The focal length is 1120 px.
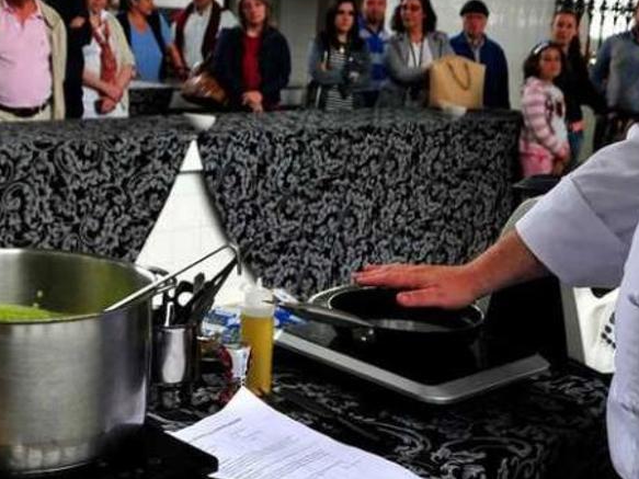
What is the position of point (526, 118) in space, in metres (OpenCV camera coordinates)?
(0.90, -0.53, 4.94)

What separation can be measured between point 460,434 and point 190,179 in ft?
7.39

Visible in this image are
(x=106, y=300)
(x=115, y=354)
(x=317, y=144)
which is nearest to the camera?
(x=115, y=354)

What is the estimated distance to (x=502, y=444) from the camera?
1.34m

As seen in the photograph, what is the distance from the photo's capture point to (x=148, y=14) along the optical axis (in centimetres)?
688

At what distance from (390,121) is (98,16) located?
70.9 inches

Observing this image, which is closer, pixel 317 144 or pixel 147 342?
pixel 147 342

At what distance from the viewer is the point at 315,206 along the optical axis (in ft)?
13.0

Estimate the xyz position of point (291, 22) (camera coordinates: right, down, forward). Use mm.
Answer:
(-262, -1984, 10215)

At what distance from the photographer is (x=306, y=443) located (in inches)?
50.6

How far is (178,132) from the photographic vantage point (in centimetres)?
341

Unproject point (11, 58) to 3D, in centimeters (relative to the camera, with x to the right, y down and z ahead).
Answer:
(-117, -69, 419)

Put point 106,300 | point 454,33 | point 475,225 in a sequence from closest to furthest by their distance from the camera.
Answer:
point 106,300
point 475,225
point 454,33

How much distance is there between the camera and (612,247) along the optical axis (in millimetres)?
1479

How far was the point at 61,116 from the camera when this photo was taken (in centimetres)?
443

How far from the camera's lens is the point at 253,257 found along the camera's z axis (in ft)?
12.4

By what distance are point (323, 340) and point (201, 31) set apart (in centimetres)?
560

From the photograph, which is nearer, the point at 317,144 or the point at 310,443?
the point at 310,443

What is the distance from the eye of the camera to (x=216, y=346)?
58.0 inches

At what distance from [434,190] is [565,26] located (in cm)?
226

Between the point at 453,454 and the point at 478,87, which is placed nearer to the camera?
the point at 453,454

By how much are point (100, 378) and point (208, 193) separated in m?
2.57

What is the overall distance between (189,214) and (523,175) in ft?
6.43
